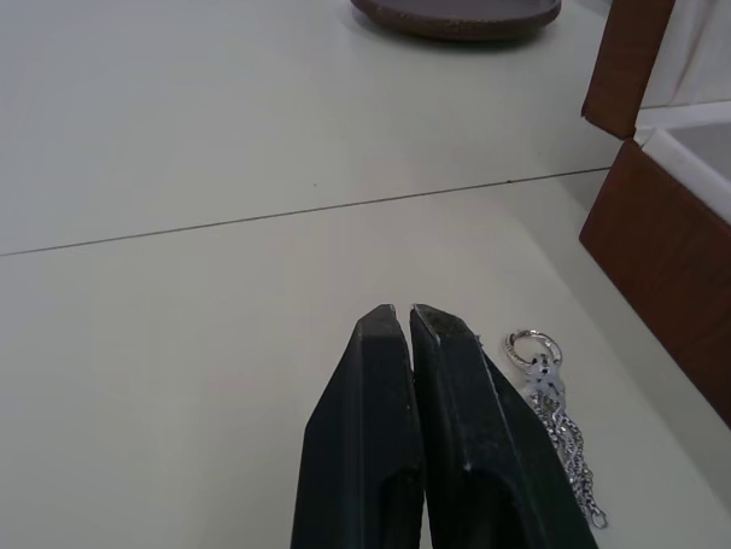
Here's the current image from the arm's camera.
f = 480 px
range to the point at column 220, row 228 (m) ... 0.221
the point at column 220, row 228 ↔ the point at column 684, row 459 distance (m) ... 0.199
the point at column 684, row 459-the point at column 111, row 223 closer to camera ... point at column 684, row 459
